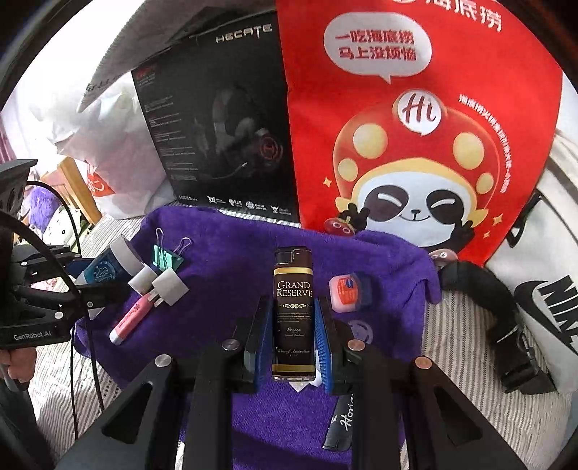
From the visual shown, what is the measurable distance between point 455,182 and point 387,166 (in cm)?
6.0

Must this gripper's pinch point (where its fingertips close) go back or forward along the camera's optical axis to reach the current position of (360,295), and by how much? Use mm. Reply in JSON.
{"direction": "forward", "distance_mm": 48}

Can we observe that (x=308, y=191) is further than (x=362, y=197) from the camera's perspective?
Yes

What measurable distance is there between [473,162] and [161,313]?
32.0cm

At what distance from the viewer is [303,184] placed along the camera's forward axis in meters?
0.21

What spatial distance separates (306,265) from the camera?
0.13m

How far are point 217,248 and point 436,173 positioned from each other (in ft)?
0.77

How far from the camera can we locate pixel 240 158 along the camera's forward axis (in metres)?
0.23

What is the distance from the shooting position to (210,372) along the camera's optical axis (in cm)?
6.2

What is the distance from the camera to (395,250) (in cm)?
18.1

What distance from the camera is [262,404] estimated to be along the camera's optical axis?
14.1 centimetres

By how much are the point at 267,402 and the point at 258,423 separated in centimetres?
2.0

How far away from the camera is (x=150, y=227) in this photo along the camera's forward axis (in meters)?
0.25

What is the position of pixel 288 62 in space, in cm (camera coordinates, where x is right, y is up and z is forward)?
(-0.4, 13.5, 12.2)

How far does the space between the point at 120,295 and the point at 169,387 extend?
12.2 cm

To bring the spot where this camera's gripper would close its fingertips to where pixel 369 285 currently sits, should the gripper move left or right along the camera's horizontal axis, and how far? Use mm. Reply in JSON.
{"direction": "right", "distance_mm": 65}

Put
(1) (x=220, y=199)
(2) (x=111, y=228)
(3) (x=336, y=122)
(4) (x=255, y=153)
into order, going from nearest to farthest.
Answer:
(3) (x=336, y=122)
(4) (x=255, y=153)
(1) (x=220, y=199)
(2) (x=111, y=228)

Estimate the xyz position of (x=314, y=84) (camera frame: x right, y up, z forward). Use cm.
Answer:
(1.6, 11.8, 13.1)

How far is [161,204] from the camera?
1.064 ft

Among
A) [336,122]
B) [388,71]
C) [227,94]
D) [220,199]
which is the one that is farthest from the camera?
[220,199]

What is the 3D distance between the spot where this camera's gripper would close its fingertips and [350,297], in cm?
6.7

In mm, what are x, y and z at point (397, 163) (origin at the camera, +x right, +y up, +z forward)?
(81, 64, 150)

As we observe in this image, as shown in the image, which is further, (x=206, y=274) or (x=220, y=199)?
(x=220, y=199)

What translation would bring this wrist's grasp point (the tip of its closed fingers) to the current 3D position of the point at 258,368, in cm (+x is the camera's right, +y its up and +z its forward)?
(-1.4, -0.9, -5.7)

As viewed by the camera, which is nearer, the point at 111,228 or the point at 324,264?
the point at 324,264

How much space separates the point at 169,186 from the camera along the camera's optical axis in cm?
31.4

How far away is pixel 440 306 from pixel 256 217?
241mm
